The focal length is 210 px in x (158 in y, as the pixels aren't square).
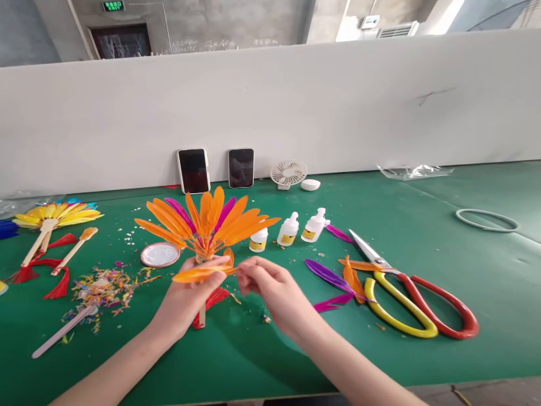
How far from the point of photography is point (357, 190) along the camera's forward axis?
73.2 cm

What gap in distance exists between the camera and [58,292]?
10.11 inches

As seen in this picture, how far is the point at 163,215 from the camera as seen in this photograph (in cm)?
24.5

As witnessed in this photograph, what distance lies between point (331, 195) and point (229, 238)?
465 millimetres

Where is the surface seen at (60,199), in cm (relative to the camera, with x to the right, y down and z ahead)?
(-62.8, -2.0, 49.4)

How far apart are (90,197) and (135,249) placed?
0.345 metres

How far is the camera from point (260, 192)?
664 millimetres

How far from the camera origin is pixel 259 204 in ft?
1.930

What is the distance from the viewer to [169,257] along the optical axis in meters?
0.365

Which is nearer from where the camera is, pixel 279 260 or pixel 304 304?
pixel 304 304

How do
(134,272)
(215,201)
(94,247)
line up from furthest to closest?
(94,247), (134,272), (215,201)

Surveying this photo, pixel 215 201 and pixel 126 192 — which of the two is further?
pixel 126 192

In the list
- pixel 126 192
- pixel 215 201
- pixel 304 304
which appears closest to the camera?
pixel 304 304

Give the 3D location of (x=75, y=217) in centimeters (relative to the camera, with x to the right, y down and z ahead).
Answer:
(-47.6, 4.7, 41.2)

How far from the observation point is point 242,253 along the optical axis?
0.409m

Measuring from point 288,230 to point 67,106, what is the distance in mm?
698

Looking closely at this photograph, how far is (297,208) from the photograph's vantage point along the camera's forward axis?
588 mm

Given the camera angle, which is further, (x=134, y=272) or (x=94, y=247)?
(x=94, y=247)

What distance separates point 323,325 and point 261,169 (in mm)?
604

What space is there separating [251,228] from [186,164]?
623 mm

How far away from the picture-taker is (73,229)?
39.2cm

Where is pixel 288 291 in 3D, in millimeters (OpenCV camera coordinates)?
(18, 126, 241)

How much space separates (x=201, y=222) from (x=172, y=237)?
0.151ft
